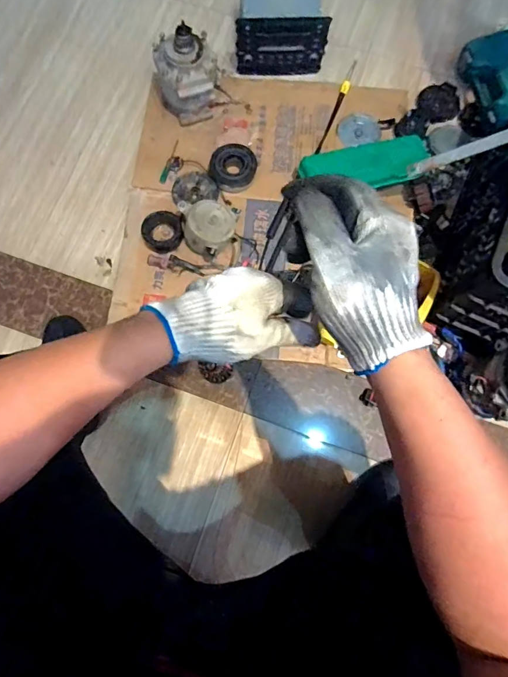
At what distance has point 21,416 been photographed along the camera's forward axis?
0.274 metres

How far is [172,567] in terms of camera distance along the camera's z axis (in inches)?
17.71

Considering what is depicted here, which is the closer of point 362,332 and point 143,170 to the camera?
point 362,332

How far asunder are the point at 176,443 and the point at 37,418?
548 millimetres

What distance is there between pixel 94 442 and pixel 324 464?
0.455 m

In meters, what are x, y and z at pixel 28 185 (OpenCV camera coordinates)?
(-0.531, -0.359, 0.932)

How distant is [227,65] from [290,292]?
3.189 ft

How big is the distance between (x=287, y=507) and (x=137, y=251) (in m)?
0.613

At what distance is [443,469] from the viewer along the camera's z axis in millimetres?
271

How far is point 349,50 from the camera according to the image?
1.079m

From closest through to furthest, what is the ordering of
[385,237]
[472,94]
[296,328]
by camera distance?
[385,237], [296,328], [472,94]

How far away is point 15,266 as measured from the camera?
88.7 cm

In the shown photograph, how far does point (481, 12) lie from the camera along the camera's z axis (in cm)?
113.8

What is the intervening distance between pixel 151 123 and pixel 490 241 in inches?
31.24

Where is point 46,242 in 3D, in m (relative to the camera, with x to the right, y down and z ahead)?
(-0.474, -0.218, 0.907)

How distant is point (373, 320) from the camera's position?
26.6cm

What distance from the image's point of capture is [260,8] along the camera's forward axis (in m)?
0.954

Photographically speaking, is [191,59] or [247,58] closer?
[191,59]

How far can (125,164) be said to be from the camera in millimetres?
971

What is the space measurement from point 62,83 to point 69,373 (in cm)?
106.1

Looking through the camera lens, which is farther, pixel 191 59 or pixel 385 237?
pixel 191 59

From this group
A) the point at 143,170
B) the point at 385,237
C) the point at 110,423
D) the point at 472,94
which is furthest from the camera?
the point at 472,94

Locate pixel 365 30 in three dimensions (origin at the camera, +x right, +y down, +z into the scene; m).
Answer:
(0.293, -0.817, 1.102)
